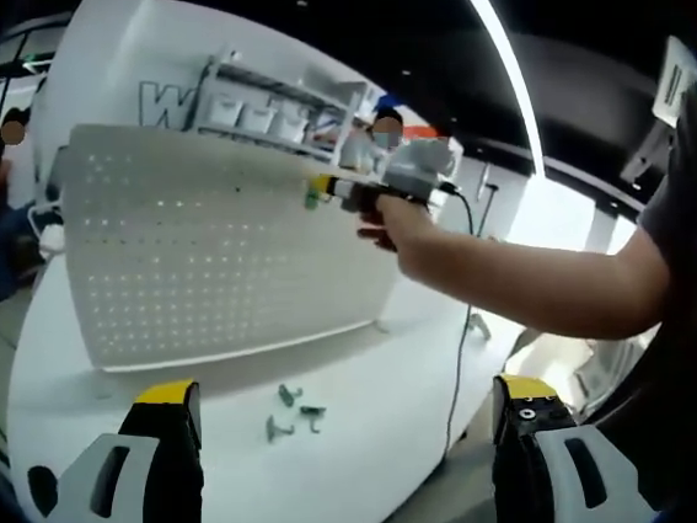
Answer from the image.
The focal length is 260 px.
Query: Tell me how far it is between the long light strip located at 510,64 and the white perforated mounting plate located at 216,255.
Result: Approx. 2662 mm
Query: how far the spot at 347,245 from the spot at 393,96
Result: Approx. 4015 mm
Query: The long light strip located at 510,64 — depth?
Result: Approx. 1489 mm
